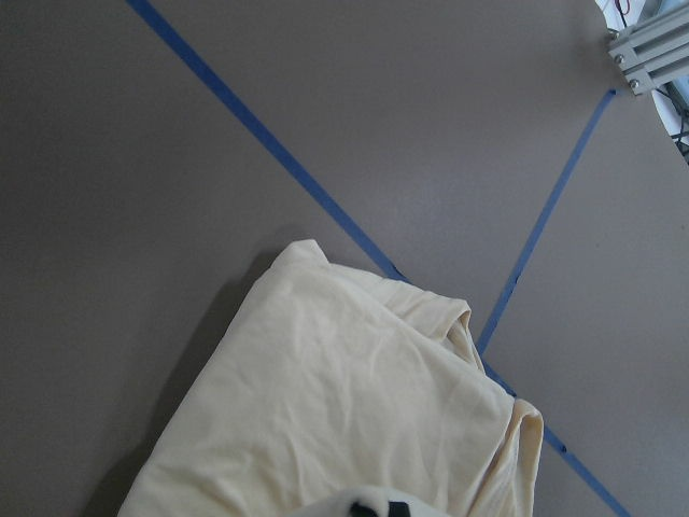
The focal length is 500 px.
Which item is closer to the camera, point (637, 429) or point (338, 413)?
point (338, 413)

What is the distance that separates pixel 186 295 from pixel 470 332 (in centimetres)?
21.4

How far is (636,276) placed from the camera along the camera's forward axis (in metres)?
0.51

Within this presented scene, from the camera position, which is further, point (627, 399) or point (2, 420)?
point (627, 399)

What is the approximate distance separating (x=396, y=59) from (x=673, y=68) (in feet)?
1.08

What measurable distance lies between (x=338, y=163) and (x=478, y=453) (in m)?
0.23

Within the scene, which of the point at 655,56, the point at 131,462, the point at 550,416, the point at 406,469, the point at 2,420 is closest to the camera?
the point at 2,420

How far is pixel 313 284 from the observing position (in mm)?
310

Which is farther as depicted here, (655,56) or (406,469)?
(655,56)

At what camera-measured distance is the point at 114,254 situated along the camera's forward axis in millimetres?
262

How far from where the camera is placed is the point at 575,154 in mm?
484

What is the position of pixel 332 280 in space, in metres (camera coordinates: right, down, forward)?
(-0.008, 0.012, 0.316)

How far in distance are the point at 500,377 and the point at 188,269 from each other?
253 mm

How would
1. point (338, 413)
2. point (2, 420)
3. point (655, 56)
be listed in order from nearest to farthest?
point (2, 420) → point (338, 413) → point (655, 56)

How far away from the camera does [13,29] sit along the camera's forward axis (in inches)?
9.89

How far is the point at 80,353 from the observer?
0.811ft

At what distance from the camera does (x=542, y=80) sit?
0.47 meters

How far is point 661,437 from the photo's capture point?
1.645 ft

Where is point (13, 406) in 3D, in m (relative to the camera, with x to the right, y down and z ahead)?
(-0.154, 0.067, 0.231)

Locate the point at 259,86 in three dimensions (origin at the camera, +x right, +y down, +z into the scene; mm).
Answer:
(-54, -111, 318)

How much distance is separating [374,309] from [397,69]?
185 mm

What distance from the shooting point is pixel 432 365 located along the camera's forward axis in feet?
1.14

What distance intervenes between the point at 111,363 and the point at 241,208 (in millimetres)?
111
